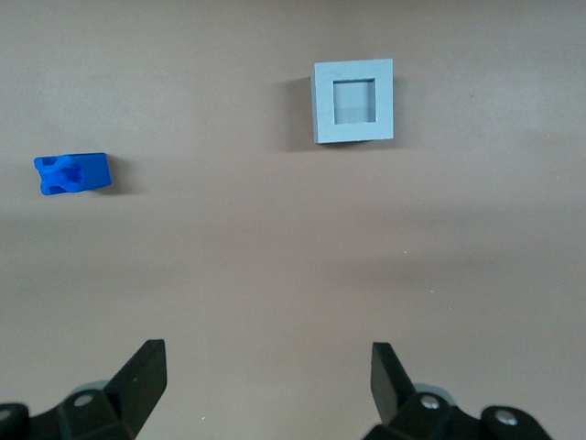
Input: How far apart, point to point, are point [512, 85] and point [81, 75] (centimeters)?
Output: 58.7 cm
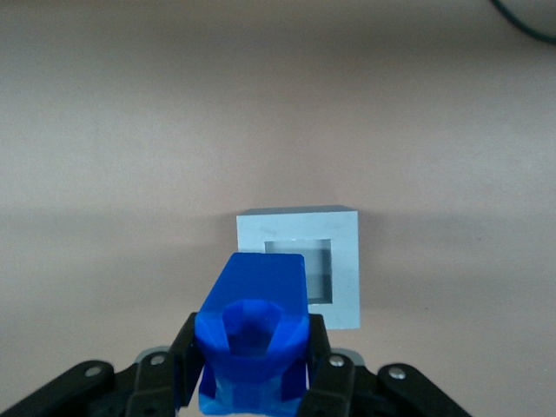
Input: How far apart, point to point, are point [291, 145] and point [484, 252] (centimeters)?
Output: 21.5 cm
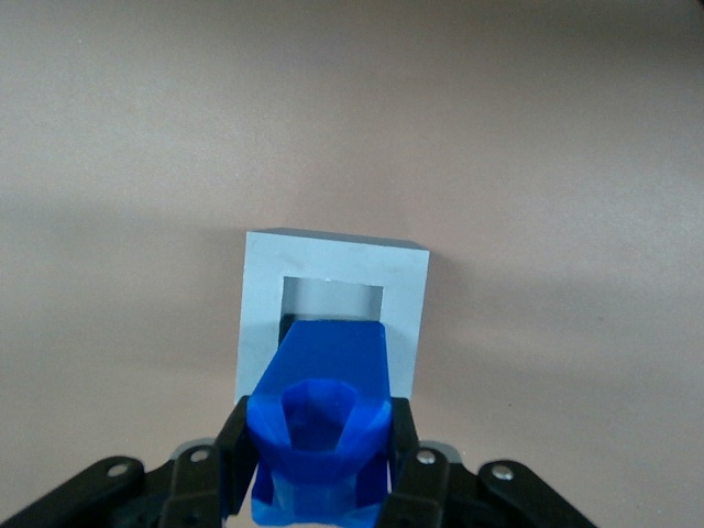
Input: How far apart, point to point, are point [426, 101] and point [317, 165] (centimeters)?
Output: 8.1 cm
